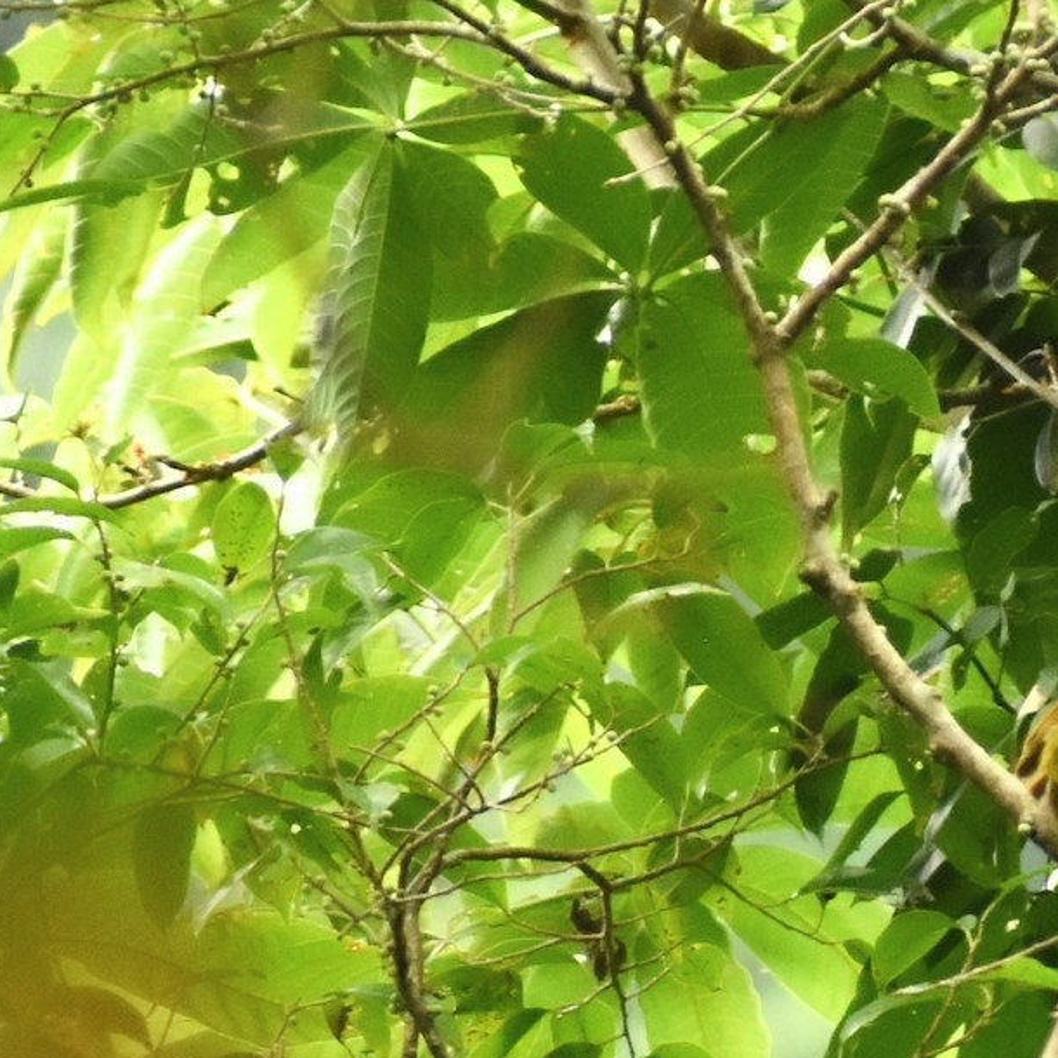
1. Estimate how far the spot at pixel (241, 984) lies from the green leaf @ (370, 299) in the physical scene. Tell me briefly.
0.35 m or so.
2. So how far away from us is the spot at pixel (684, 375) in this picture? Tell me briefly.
Approximately 1.49 m.
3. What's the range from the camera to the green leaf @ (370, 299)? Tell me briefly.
Close to 1.49 m.
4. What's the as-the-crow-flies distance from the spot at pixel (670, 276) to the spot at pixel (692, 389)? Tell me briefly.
roughly 0.06 m
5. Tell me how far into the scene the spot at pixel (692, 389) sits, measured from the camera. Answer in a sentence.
The spot at pixel (692, 389) sits about 1.50 m away.
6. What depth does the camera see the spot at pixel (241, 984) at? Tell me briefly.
Roughly 1.38 m from the viewpoint.
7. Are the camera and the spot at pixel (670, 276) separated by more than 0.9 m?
yes
